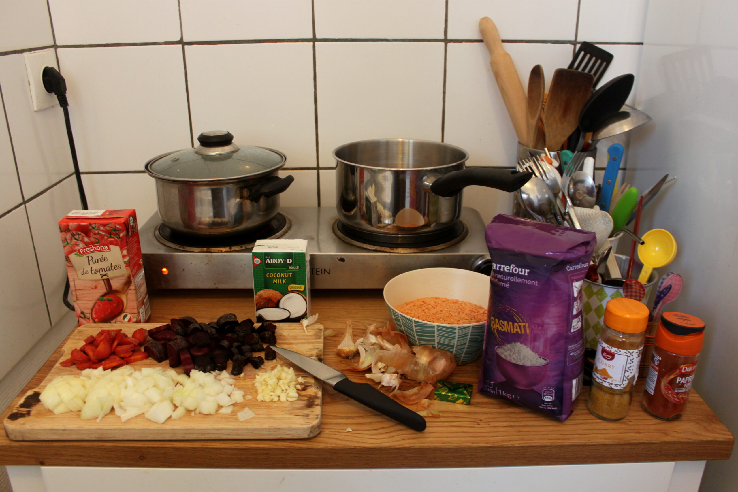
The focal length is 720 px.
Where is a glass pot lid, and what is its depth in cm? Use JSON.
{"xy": [216, 161], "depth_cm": 103.9}
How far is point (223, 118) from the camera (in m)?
1.22
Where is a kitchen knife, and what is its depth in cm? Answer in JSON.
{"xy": [355, 389], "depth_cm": 84.3}
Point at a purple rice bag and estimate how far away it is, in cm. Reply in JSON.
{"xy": [535, 314], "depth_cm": 80.9}
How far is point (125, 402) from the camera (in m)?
0.82
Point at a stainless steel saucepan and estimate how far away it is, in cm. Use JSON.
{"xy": [408, 184], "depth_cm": 100.7}
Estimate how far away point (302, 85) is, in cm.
120.7
